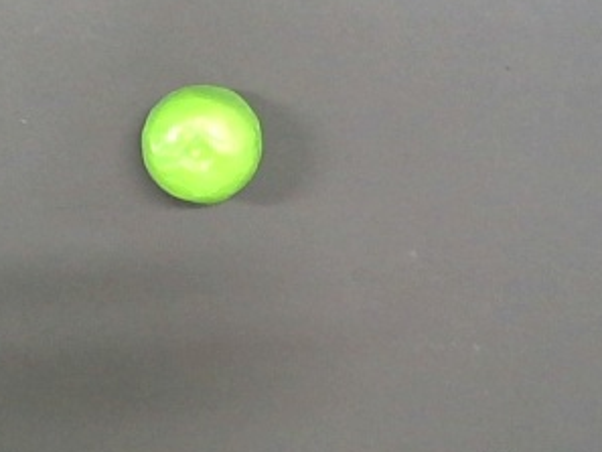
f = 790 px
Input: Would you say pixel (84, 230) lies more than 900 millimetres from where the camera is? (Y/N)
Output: N.
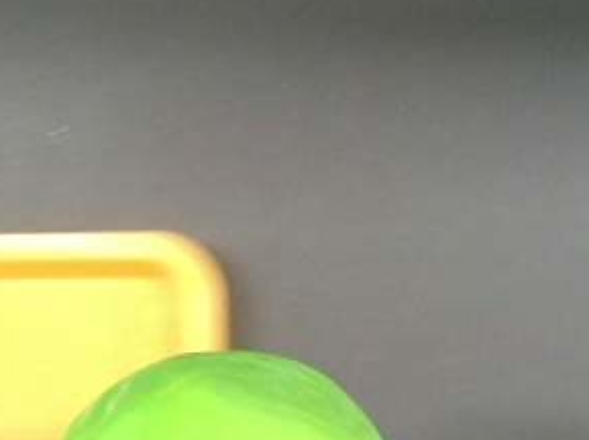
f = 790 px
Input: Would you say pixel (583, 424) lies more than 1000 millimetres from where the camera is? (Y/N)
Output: N.
